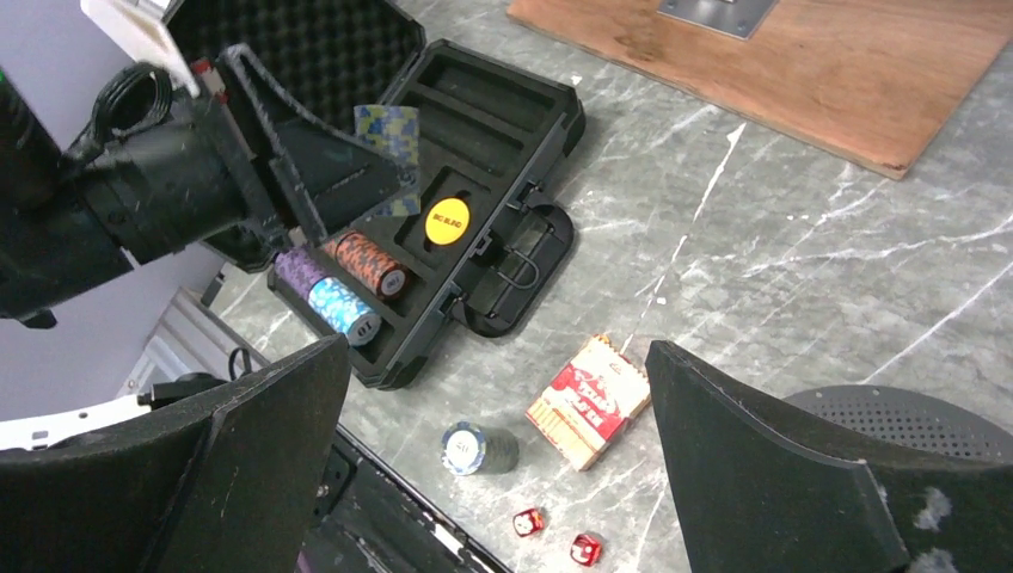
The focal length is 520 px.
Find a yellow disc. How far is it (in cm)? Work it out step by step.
Position in the image: (448, 217)
Opposite edges: (447, 198), (447, 244)
Span in pixels = 244 − 198 = 46 px
Actual span ≈ 4.7 cm
Depth = focal length × actual span / span in pixels = 520 × 4.7 / 46 = 53.1 cm
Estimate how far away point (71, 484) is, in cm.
5.8
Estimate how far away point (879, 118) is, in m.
0.401
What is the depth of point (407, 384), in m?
0.513
